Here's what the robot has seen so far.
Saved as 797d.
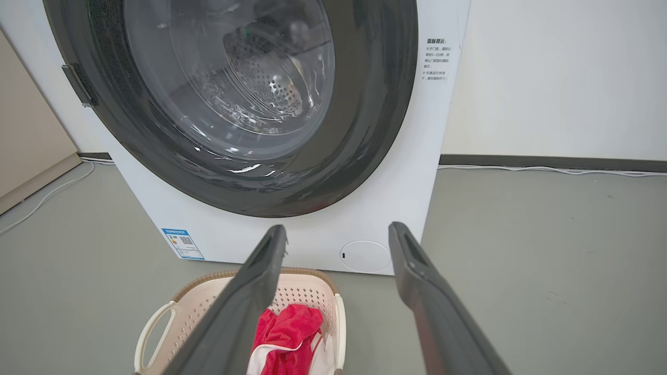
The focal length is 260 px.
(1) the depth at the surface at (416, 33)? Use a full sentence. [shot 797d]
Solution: The camera is separated from the surface at (416, 33) by 28.6 centimeters.
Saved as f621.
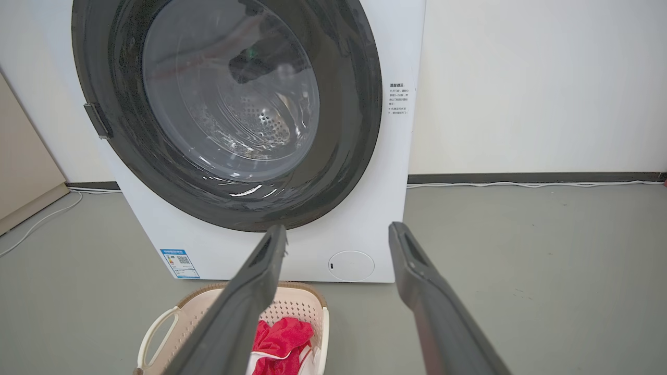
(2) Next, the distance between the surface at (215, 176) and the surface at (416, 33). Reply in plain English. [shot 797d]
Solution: Straight-line distance, the surface at (215, 176) to the surface at (416, 33): 39.7 centimeters.
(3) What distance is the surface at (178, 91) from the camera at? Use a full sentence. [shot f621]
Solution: The camera's distance to the surface at (178, 91) comes out to 47.6 centimeters.
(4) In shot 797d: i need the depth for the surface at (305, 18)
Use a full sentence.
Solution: Looking through the camera, the surface at (305, 18) is about 34.3 centimeters away.
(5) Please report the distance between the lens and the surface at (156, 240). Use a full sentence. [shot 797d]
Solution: The depth of the surface at (156, 240) is 77.3 centimeters.
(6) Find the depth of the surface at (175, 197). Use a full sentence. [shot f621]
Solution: The depth of the surface at (175, 197) is 54.8 centimeters.
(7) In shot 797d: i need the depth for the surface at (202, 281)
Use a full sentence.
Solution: The distance between the lens and the surface at (202, 281) is 49.6 centimeters.
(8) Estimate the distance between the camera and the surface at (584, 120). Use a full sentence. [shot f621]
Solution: In camera coordinates, the surface at (584, 120) has a depth of 99.2 centimeters.
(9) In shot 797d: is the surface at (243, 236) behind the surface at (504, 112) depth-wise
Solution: Nope
